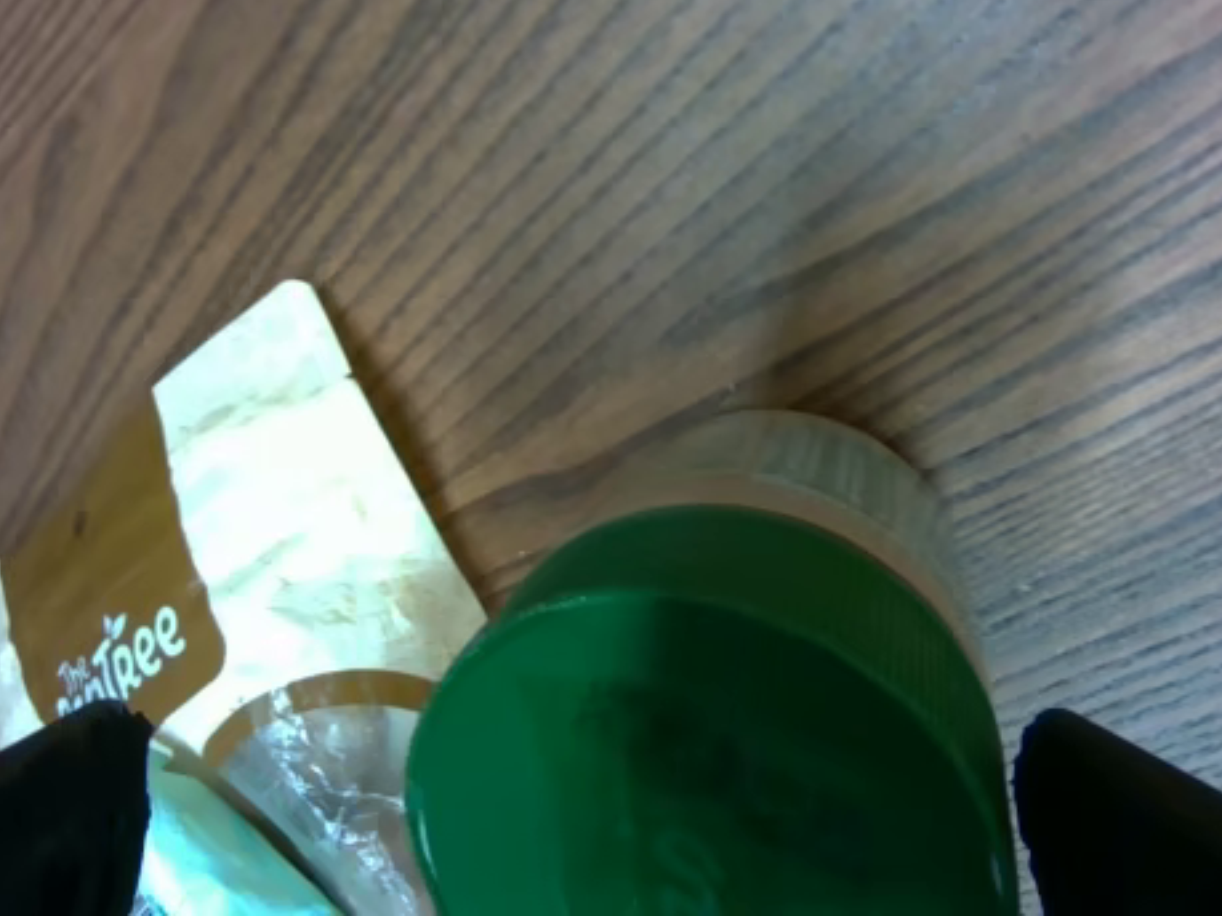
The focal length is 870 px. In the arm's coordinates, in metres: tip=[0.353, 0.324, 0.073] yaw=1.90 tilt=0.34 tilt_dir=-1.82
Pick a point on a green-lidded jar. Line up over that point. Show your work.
Green-lidded jar: pixel (704, 744)
Where the gripper would land: (602, 750)
Offset right in the picture ≈ 0.011 m
Offset up in the picture ≈ 0.006 m
Picture right, in the arm's axes = (cos(yaw), sin(yaw)) = (cos(1.90), sin(1.90)) = (-0.323, 0.946)
Picture up, in the arm's axes = (-sin(yaw), cos(yaw)) = (-0.946, -0.323)
Move = offset right × picture right + offset up × picture up = 0.011 × (-0.323, 0.946) + 0.006 × (-0.946, -0.323) = (-0.009, 0.008) m
Goal = tip + move = (0.353, 0.324) + (-0.009, 0.008) = (0.344, 0.332) m
Length of the move = √((-0.009)² + 0.008²) = 0.012 m
Lined up before moving (within 0.02 m)? 0.012 < 0.02, so yes
